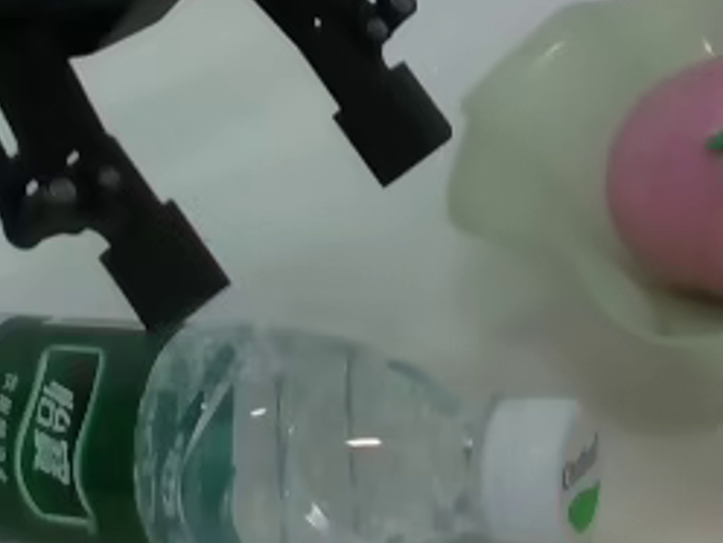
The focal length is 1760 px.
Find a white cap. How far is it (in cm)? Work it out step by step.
Position in the image: (543, 462)
Endpoints: (482, 475), (602, 475)
Size in pixels = 602 − 482 = 120 px
Actual size ≈ 2.7 cm
Depth = focal length × actual size ÷ size in pixels = 1760 × 2.7 ÷ 120 = 39.6 cm
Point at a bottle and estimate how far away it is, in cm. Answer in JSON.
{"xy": [231, 453], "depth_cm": 40.0}
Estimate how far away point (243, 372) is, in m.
0.41
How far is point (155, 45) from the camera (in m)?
0.76
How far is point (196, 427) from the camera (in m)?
0.40
